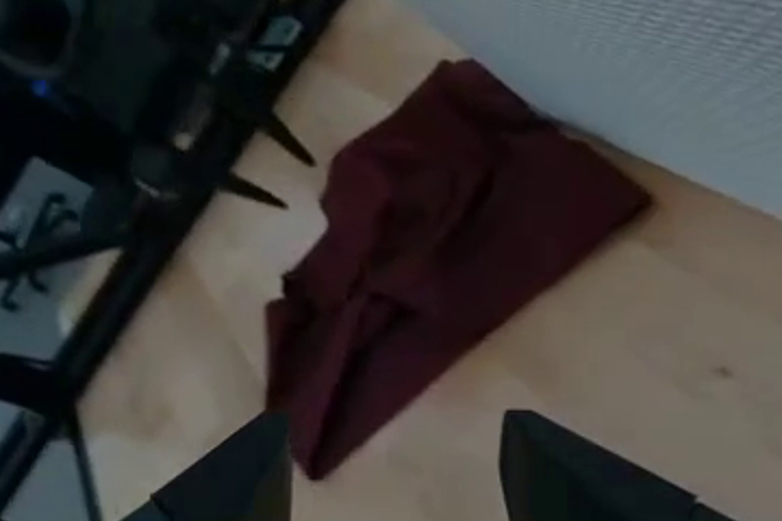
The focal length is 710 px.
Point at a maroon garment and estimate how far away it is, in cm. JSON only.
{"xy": [476, 202], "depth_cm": 39.9}
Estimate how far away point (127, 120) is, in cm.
40.4
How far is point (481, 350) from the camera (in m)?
0.379
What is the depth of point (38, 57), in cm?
36.8
